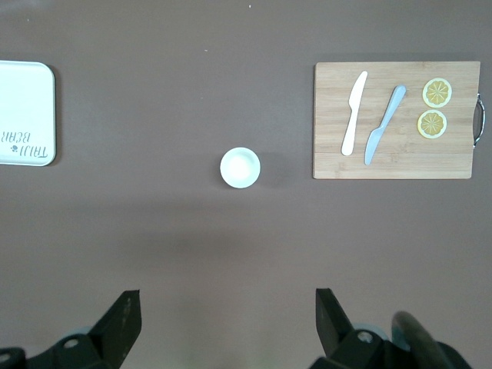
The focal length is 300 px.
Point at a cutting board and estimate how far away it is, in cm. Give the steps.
Pixel: (405, 154)
Edge pixels: (314, 120), (473, 120)
Size in pixels = 473 - 314 = 159 px
Physical size: about 33.3 cm
Depth = focal length * physical size / size in pixels = 300 * 33.3 / 159 = 62.8 cm
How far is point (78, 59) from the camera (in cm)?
63.3
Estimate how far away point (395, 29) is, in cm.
60.9
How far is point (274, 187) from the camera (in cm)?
65.1
